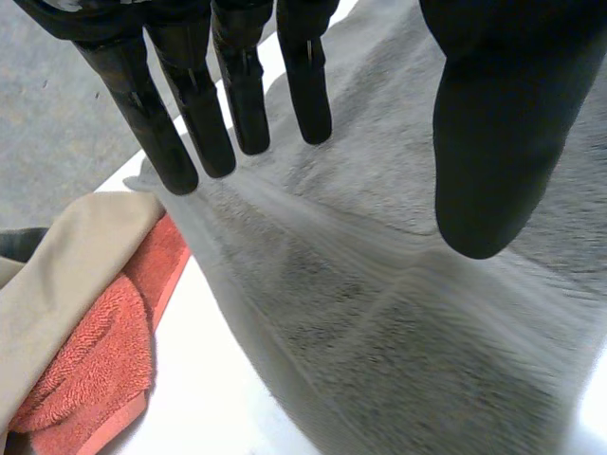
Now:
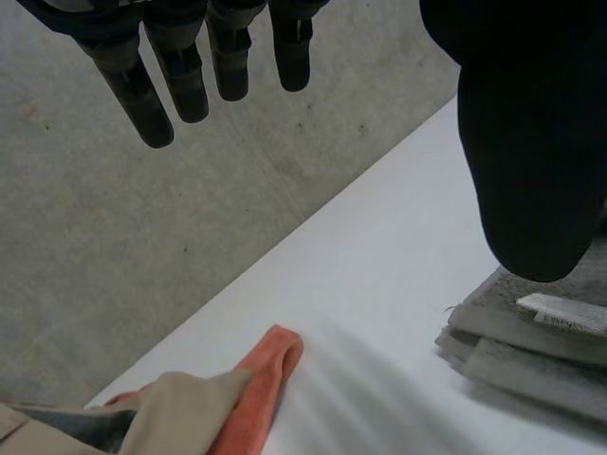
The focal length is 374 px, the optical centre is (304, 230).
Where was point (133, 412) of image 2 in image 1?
[47, 228]
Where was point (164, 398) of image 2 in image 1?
[81, 215]
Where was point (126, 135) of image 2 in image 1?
out of view
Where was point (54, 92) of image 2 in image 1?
out of view
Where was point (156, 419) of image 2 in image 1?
[74, 232]
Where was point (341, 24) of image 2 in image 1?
out of view
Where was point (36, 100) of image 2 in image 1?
out of view
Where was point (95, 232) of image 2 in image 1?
out of view
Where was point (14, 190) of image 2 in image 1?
out of view
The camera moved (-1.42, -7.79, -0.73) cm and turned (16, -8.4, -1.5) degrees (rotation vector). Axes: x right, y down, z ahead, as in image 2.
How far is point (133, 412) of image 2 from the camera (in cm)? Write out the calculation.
Same point in image 1: (47, 228)
Lens distortion: small
Corrected for the turn = (47, 228) rotated by (-16, 8.4, 1.5) degrees = (113, 325)
Shift in y = 325 - 412 = -87 px
Pixels from centre = 325 - 230 = 95 px
Depth = (focal length × move down - pixels from centre × move ahead) / shift = (374 × (-7.79) - 95 × (-0.73)) / (-87) = (-2913.46 - (-69.35)) / (-87) = -2844.11 / (-87) = 32.7 cm
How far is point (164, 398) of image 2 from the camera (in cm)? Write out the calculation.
Same point in image 1: (81, 215)
Lens distortion: small
Corrected for the turn = (81, 215) rotated by (-16, 8.4, 1.5) degrees = (145, 314)
Shift in y = 314 - 398 = -84 px
Pixels from centre = 314 - 230 = 84 px
Depth = (focal length × move down - pixels from centre × move ahead) / shift = (374 × (-7.79) - 84 × (-0.73)) / (-84) = (-2913.46 - (-61.32)) / (-84) = -2852.14 / (-84) = 34.0 cm
